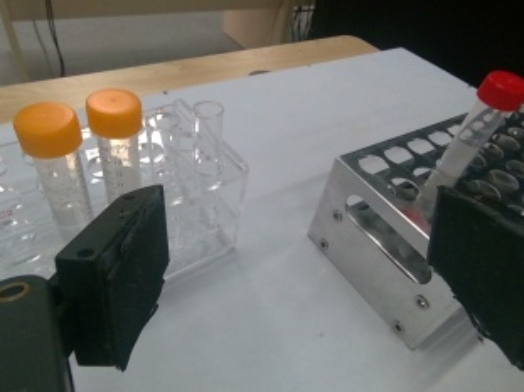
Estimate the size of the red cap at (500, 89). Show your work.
Actual size ≈ 2.0 cm
Opposite edges: (484, 81), (523, 101)
Size in the image = √((523 - 484)² + (101 - 81)²) = 44 px
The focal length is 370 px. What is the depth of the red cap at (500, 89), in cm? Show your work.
Depth = focal length × actual size / size in the image = 370 × 2.0 / 44 = 16.8 cm
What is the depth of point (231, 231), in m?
0.236
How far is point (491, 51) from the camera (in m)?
0.960
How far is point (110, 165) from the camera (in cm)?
15.4
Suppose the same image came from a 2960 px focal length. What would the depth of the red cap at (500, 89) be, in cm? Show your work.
Depth = focal length × actual size / size in the image = 2960 × 2.0 / 44 = 134.5 cm
